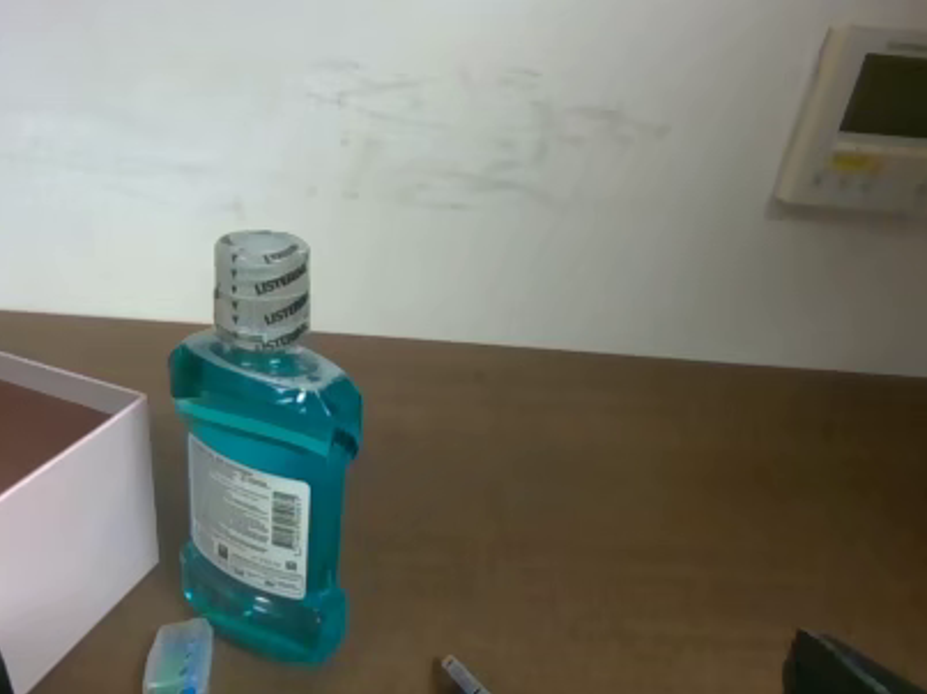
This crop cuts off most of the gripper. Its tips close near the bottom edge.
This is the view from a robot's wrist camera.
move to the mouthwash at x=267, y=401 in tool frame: 36 millimeters to the left, 31 millimeters down, 160 millimeters forward
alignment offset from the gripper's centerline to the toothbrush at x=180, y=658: 78 millimeters to the left, 145 millimeters down
